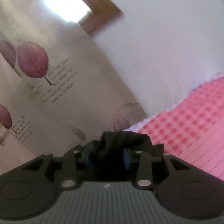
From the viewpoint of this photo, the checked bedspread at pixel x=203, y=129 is twenty-three centimetres away.
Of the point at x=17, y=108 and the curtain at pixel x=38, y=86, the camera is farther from the point at x=17, y=108.
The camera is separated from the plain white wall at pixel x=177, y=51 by thirty-two centimetres.
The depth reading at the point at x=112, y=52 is thirty-four centimetres.
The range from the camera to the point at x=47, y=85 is thirty-three centimetres.
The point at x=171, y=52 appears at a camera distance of thirty-two centimetres.
